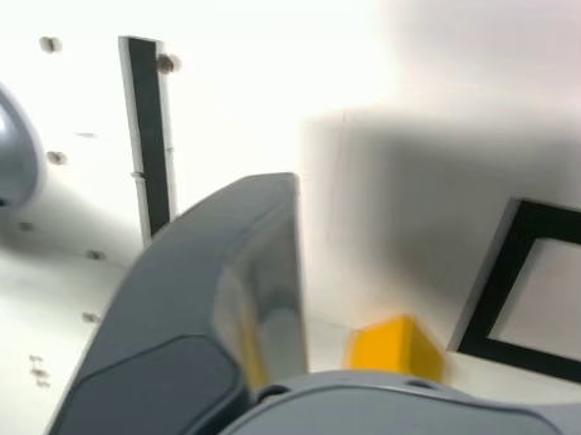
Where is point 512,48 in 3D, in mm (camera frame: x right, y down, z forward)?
(85, -65, 188)

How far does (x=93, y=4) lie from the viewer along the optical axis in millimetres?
225

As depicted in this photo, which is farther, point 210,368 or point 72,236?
point 72,236

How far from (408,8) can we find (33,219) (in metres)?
0.26

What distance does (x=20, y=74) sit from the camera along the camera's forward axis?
0.26 meters

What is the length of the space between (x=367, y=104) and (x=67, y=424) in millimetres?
181

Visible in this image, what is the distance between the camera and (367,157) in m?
0.23

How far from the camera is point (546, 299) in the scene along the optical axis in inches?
9.68

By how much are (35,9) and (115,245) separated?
14.0cm

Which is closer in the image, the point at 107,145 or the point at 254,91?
the point at 254,91

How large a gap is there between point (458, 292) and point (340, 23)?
5.86 inches

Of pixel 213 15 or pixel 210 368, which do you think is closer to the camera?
pixel 210 368

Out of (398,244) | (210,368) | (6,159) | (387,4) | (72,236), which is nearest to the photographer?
(210,368)

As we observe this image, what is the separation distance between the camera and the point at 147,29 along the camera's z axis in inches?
8.83

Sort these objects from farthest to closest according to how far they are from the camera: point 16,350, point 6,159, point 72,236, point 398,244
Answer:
point 16,350, point 72,236, point 6,159, point 398,244

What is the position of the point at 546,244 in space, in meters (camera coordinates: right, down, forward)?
(0.120, 0.013, 0.229)

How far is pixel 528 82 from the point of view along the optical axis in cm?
19.3

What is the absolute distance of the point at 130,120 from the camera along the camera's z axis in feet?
0.83

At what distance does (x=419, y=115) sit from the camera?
8.35 inches

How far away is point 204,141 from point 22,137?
0.11m

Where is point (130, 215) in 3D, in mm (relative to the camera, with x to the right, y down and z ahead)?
(-95, -1, 291)

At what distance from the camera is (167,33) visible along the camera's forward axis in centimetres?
22.3

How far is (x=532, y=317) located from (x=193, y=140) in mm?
198
